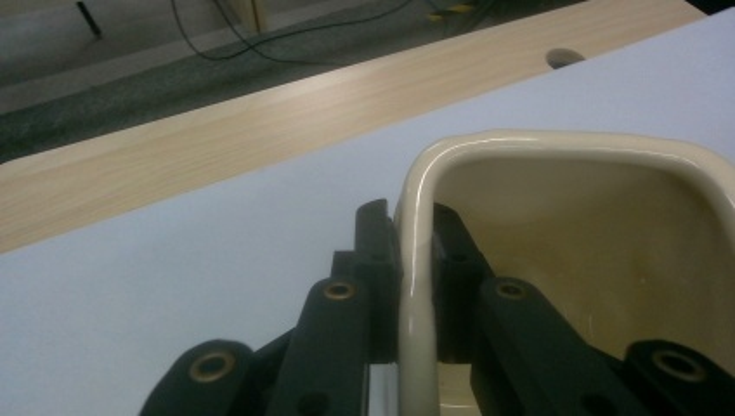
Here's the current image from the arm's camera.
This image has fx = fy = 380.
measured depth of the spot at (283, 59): 51.3 inches.
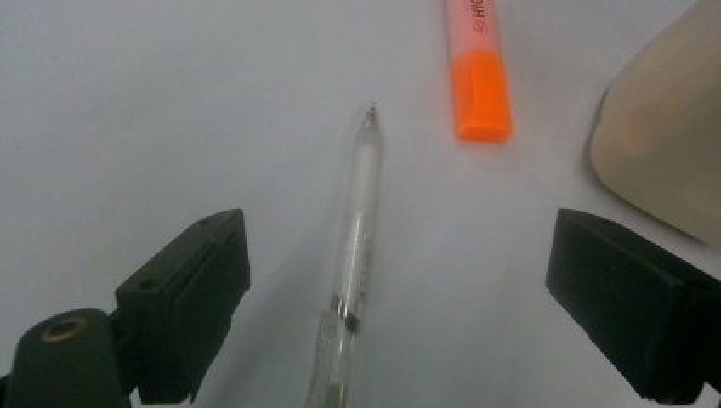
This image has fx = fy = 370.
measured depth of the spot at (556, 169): 6.7 inches.
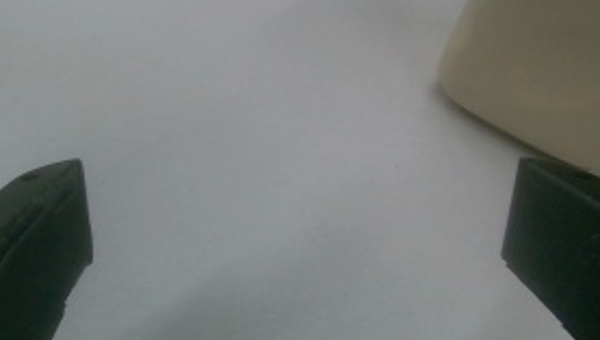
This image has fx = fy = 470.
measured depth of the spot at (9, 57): 7.2 inches.
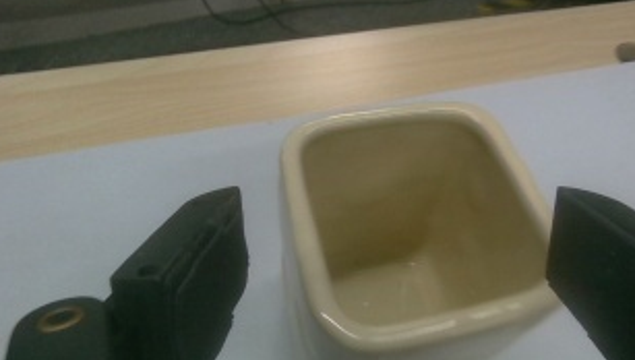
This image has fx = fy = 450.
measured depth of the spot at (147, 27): 52.9 inches.
